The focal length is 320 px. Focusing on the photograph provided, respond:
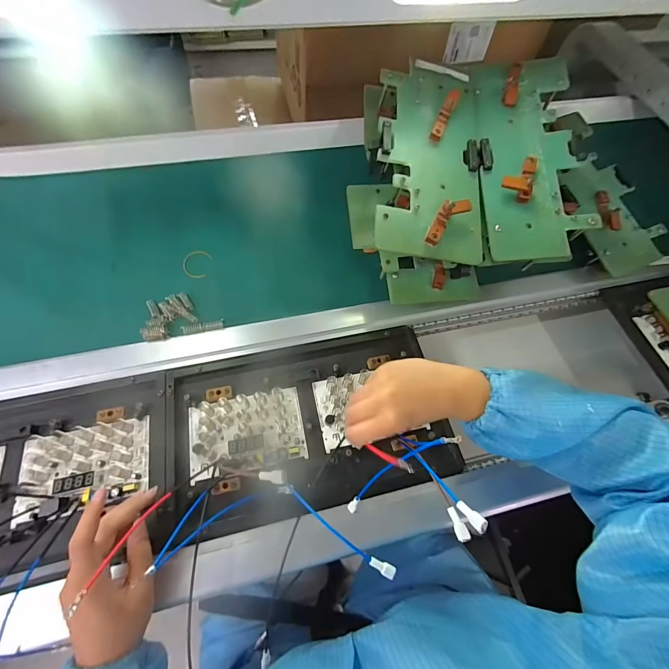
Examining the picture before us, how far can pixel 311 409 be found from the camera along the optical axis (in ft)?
1.373

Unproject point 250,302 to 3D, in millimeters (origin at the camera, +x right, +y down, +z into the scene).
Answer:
(-136, -52, 529)

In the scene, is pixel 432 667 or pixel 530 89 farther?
pixel 530 89

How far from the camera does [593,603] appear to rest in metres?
0.247

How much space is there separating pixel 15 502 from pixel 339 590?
41.7 cm

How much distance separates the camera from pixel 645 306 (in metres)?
0.496

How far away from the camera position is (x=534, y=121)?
434 mm

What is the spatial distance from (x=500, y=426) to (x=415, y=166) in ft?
1.045

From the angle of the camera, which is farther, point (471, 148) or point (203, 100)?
point (203, 100)

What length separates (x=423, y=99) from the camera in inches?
16.66

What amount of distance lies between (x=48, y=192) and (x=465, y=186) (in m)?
0.612

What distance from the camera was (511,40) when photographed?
720mm

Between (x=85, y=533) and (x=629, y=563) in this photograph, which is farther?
(x=85, y=533)

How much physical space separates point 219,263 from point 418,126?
13.39 inches

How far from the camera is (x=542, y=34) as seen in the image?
0.738 m

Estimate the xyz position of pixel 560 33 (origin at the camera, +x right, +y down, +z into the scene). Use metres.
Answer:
(0.489, -0.651, 0.701)

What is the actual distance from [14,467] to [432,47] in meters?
1.043

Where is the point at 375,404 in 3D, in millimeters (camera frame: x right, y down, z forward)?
(38, 64, 300)

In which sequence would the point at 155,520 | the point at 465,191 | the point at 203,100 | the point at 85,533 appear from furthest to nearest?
the point at 203,100, the point at 465,191, the point at 155,520, the point at 85,533

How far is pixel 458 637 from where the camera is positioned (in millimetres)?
257

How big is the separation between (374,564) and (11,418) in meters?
0.453

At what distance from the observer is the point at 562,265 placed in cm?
53.2

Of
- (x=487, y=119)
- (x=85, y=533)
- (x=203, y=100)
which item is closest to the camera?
(x=85, y=533)
